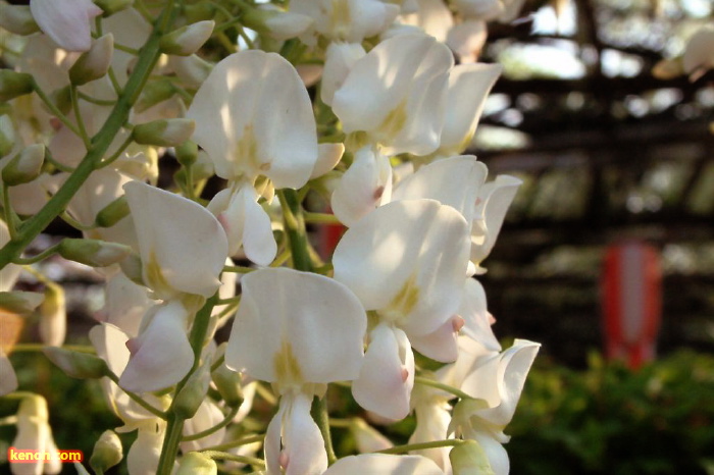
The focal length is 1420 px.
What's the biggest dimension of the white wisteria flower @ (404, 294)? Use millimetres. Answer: It's about 31 millimeters long.
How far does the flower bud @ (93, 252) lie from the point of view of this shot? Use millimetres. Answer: Its depth is about 203 millimeters.
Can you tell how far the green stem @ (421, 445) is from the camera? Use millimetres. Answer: It's about 213 millimeters away.
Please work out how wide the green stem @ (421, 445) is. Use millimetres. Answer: Probably around 1 millimeter.
